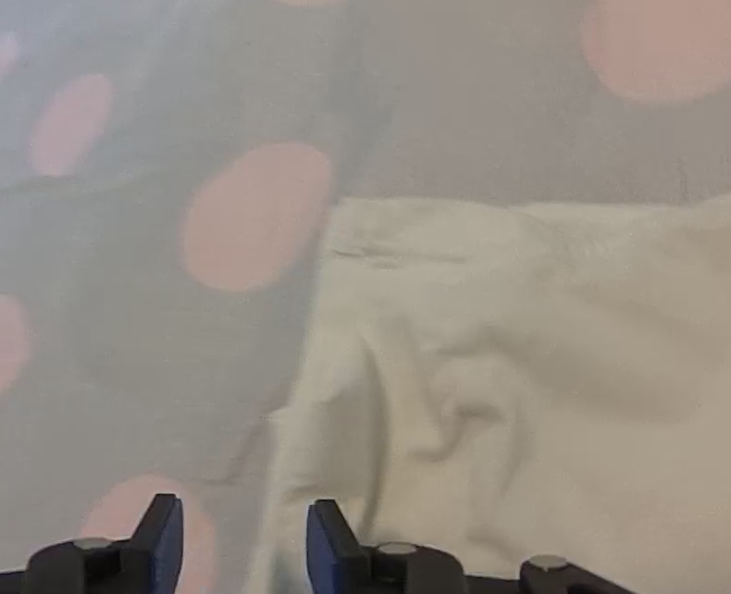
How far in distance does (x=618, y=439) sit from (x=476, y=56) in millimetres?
156

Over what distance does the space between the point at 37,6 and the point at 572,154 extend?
0.458 m

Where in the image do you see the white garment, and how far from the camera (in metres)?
(629, 395), 0.187 metres

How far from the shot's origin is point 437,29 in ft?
0.905

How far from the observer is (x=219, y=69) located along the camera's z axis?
331mm

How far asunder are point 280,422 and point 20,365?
17.0 centimetres

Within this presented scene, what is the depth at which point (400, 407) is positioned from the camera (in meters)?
0.190

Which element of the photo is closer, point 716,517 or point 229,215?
point 716,517

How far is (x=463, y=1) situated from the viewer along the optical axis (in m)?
0.275

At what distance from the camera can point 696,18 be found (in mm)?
223

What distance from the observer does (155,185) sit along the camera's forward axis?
1.052 ft

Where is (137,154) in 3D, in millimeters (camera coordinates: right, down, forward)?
(-115, -74, 337)

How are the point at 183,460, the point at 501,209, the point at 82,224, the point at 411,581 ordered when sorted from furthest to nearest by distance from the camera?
1. the point at 82,224
2. the point at 183,460
3. the point at 501,209
4. the point at 411,581

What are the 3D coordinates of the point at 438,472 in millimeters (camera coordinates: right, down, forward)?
(20, 46, 182)

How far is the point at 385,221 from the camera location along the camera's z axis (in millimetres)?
229

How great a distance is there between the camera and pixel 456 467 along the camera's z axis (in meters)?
0.180

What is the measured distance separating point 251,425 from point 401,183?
0.344 ft

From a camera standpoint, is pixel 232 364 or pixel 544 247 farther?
pixel 232 364
